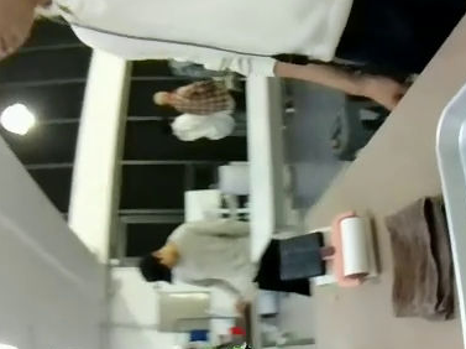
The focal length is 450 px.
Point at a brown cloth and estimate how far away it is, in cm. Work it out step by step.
Pixel: (423, 288)
Endpoints: (415, 201), (426, 318)
Size in pixels = sqrt((426 - 415)^2 + (318 - 201)^2) = 118 px
Actual size: about 16.1 cm
Depth = focal length * actual size / size in pixels = 450 * 16.1 / 118 = 61.4 cm
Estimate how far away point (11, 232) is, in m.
2.932
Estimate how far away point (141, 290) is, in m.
5.933
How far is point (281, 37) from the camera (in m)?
0.697
